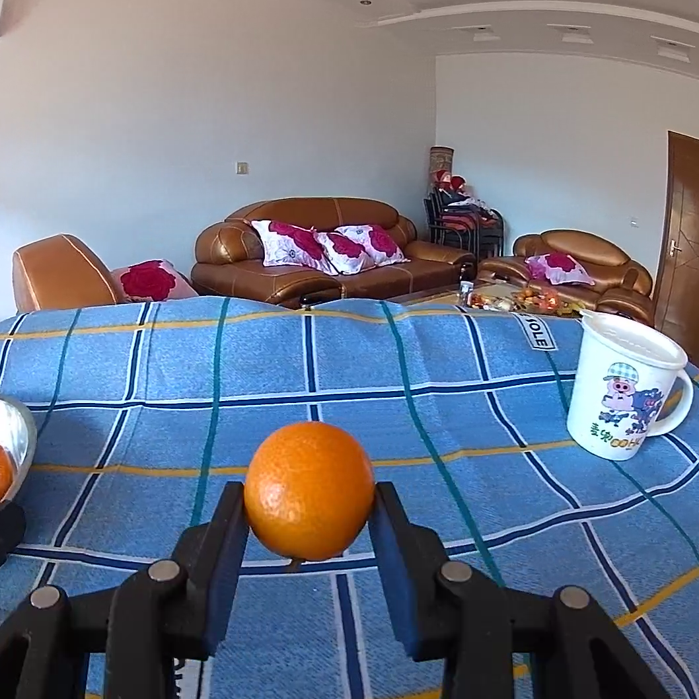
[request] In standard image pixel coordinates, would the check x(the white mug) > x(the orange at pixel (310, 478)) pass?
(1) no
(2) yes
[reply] (2) yes
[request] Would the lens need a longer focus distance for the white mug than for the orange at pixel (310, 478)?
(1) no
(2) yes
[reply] (2) yes
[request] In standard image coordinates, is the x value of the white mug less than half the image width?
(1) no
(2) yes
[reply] (1) no
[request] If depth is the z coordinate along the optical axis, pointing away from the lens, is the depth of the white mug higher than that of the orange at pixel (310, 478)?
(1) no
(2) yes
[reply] (2) yes
